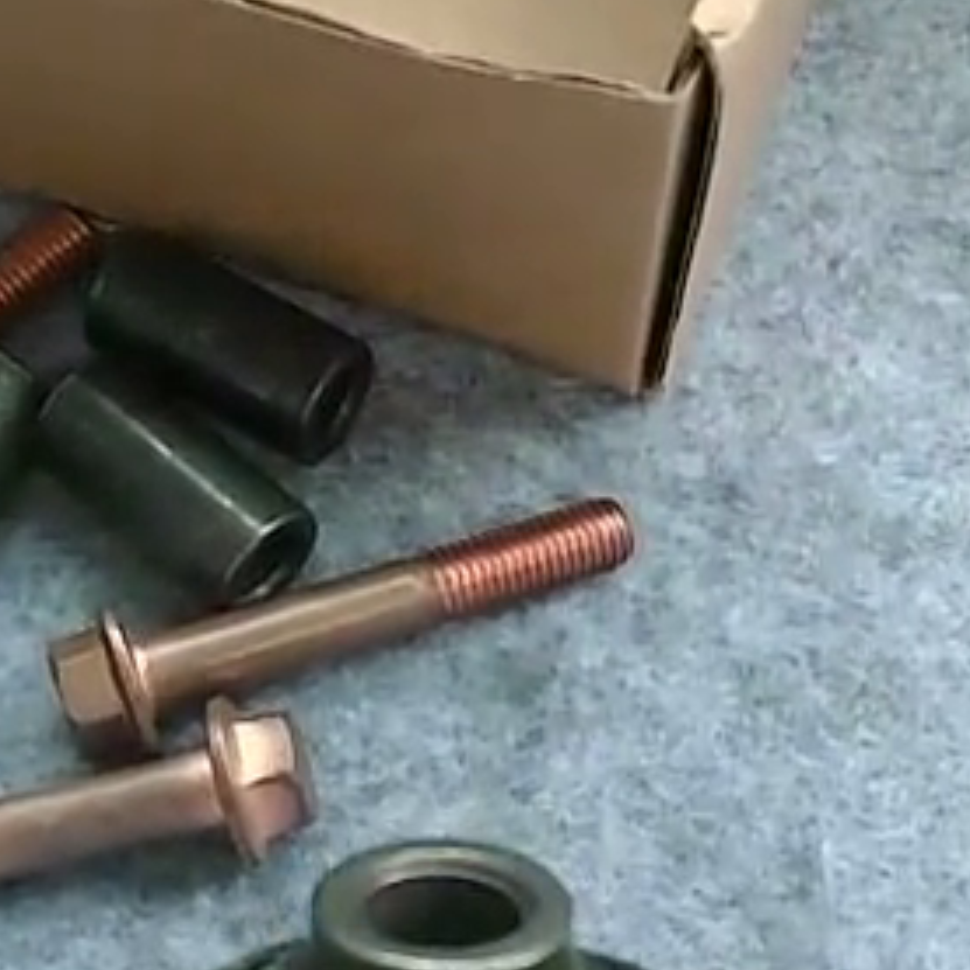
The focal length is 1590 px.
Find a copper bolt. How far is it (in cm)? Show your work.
Location: (120, 684)
Edges: (61, 708), (592, 501)
Apparent size = √((592 − 61)² + (708 − 501)²) = 570 px
Physical size ≈ 7.2 cm
Distance = focal length × physical size ÷ apparent size = 1590 × 7.2 ÷ 570 = 20.1 cm
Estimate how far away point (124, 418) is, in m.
0.200
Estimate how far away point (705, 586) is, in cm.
21.2
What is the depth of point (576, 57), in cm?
23.8
